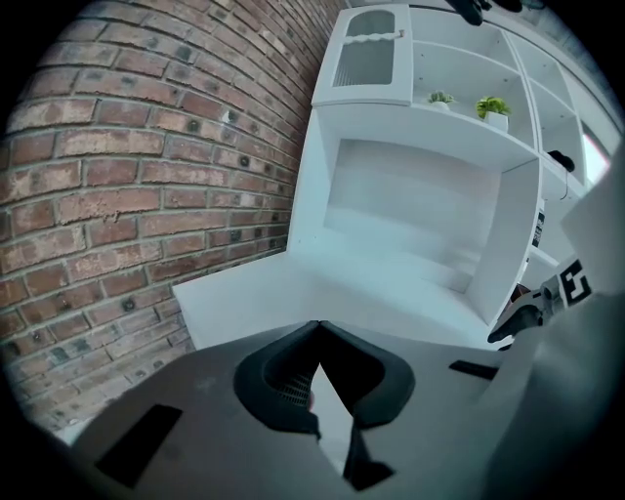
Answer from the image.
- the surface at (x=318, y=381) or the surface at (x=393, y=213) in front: The surface at (x=318, y=381)
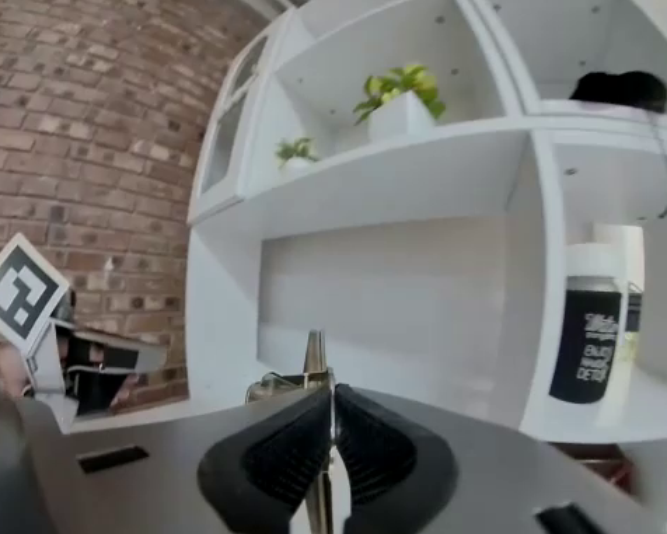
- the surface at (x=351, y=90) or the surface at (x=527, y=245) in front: The surface at (x=527, y=245)
